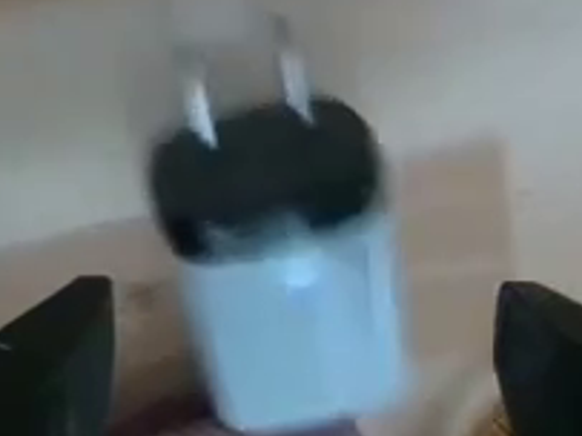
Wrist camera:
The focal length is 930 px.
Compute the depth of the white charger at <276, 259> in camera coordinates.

Roughly 112 mm from the viewpoint.

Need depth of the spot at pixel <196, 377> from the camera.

Its depth is about 153 mm.

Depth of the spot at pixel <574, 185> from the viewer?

Close to 153 mm.

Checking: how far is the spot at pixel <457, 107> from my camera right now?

I'd say 142 mm.

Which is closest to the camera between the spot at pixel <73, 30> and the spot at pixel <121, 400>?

The spot at pixel <73, 30> sits closer.

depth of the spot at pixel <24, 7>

120 mm.

